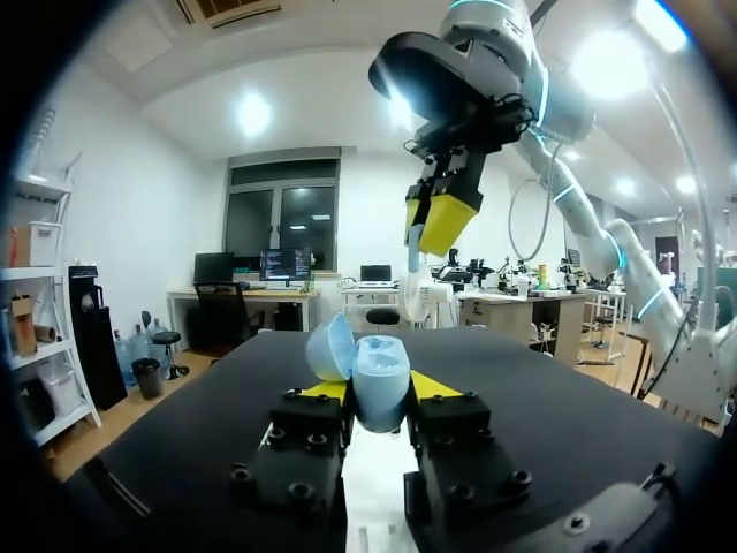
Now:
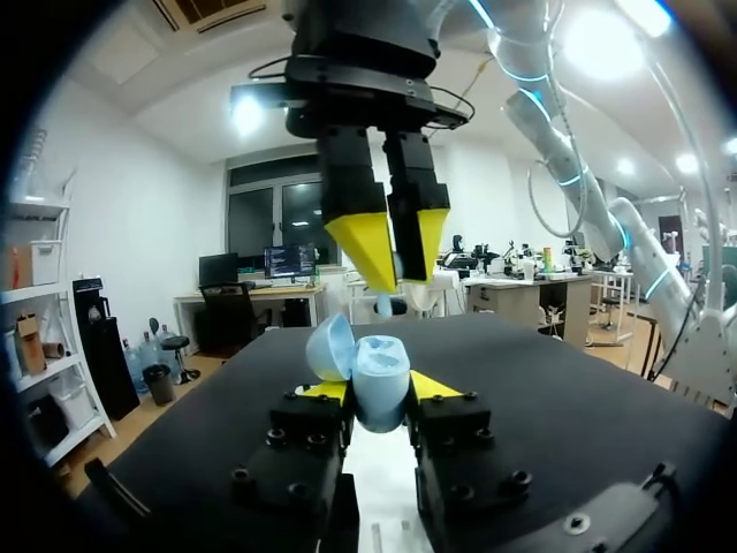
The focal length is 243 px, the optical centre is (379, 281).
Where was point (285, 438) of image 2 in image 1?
on the gripper
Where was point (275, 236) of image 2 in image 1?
[273, 239]
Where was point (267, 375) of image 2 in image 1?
[259, 376]
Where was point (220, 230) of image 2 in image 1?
[218, 229]
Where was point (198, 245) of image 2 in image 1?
[195, 242]
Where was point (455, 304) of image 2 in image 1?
[448, 317]
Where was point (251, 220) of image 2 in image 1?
[249, 221]
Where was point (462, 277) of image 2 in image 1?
[456, 290]
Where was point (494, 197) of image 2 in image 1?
[492, 212]
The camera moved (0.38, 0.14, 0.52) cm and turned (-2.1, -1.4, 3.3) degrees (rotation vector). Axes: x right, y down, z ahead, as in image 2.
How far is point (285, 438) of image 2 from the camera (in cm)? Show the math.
Match in image 1: it moves with the camera, so can't triangulate
Depth by eye ≈ 6.8 cm
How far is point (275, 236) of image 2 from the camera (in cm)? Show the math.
Match in image 1: (273, 239)
Lens distortion: too large to triangulate
Depth by eye ≈ 287.9 cm
